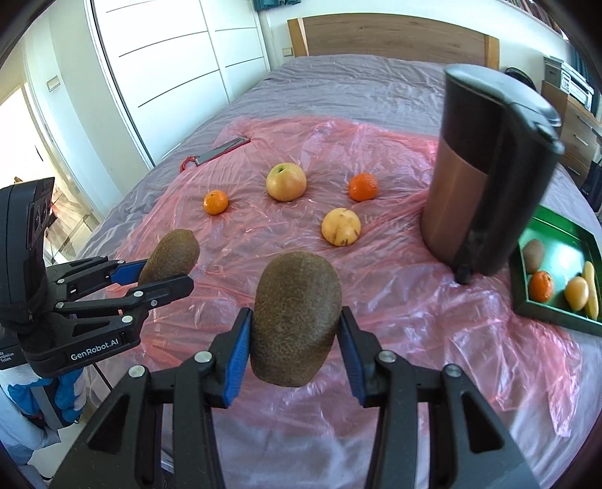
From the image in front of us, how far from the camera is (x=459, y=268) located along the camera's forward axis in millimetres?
239

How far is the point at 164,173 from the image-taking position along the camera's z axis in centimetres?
56.3

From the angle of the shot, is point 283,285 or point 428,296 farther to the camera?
point 428,296

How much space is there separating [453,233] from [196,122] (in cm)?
131.3

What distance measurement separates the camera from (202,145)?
63.3 cm

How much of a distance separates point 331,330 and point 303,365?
21 mm

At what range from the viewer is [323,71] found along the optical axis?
40.10 inches

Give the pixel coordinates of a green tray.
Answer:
[546, 314]

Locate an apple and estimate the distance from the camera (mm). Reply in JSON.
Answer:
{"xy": [286, 182], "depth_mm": 355}

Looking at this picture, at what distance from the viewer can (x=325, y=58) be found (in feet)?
3.54

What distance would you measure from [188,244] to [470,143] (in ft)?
0.83

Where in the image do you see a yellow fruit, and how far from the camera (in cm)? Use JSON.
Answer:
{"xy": [341, 227], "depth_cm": 29.3}

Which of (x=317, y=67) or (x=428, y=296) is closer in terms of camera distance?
(x=428, y=296)

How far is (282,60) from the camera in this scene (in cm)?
143.7

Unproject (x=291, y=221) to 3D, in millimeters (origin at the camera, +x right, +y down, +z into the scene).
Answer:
(-3, -46, 340)

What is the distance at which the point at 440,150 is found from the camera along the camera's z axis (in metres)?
0.20

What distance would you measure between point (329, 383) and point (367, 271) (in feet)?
0.44

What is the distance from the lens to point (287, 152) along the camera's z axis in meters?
0.45

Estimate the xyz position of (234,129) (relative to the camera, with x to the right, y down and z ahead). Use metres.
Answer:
(-0.183, -0.387, 0.638)

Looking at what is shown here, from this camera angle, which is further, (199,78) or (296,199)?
(199,78)
